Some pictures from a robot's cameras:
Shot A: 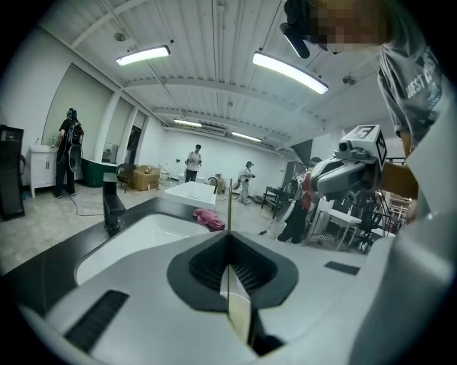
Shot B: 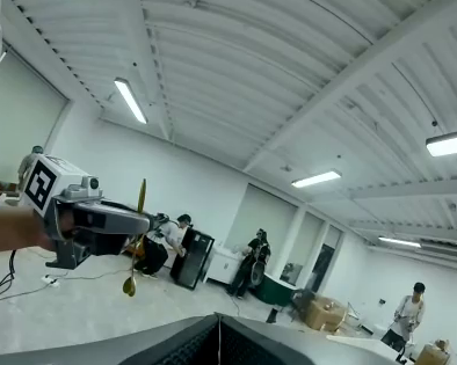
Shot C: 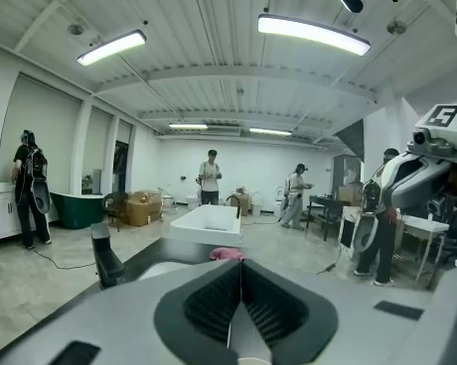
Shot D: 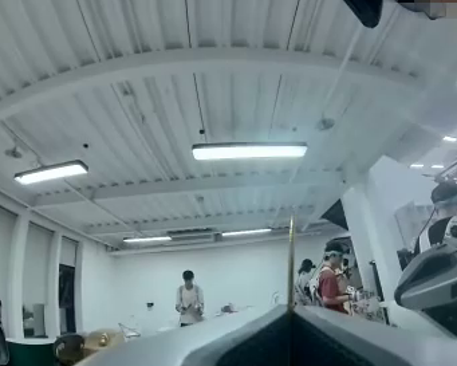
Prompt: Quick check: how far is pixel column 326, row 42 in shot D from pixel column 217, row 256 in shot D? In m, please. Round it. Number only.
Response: 5.0

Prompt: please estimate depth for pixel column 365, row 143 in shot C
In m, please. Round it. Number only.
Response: 2.3

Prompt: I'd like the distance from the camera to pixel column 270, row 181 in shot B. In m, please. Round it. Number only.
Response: 4.2

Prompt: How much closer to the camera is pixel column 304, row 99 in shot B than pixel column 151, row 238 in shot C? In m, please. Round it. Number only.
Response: 0.5

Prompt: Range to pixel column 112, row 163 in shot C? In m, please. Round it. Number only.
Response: 3.4

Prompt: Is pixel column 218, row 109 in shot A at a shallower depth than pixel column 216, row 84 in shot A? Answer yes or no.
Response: No

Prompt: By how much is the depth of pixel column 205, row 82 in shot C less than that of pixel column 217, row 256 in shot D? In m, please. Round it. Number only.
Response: 2.6

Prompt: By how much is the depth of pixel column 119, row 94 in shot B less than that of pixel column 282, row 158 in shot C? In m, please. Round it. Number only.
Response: 1.6

